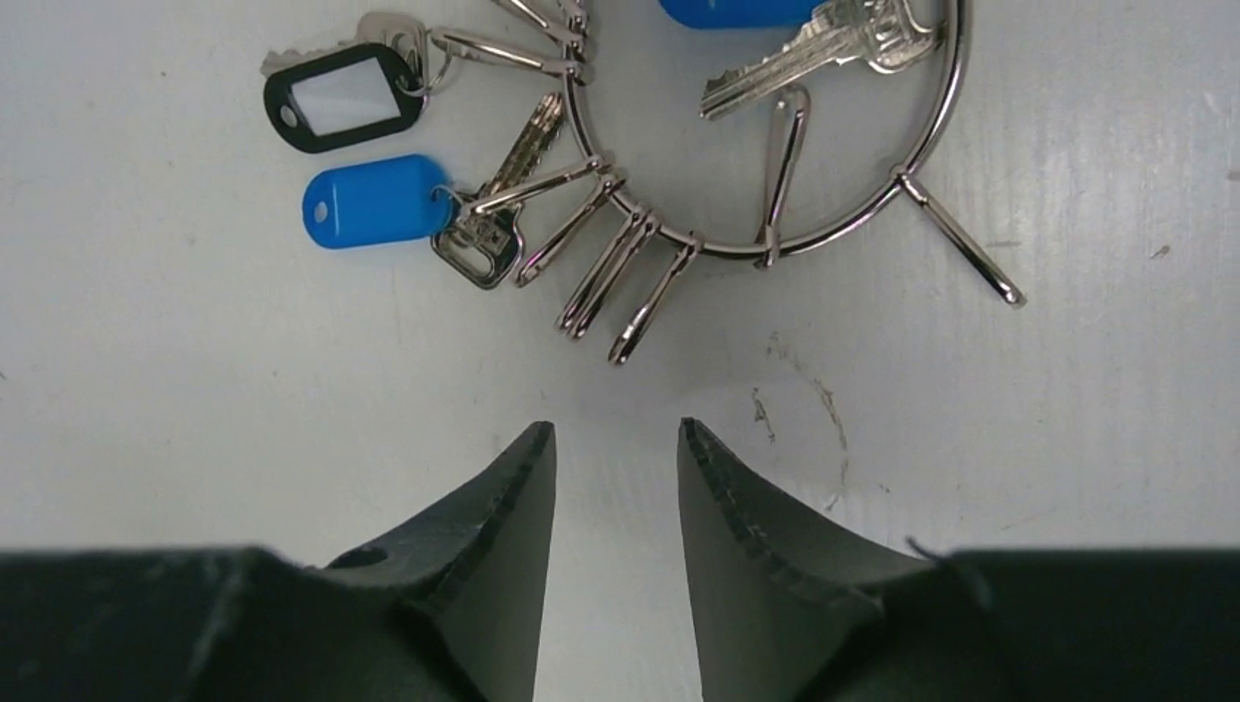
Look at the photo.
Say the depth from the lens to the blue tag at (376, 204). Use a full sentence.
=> The blue tag at (376, 204) lies at roughly 16.8 centimeters from the camera.
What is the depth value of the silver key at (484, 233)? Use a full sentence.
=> The camera depth at the silver key at (484, 233) is 16.7 centimeters.
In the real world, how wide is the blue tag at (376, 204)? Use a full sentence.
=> The blue tag at (376, 204) measures 2.1 centimeters across.
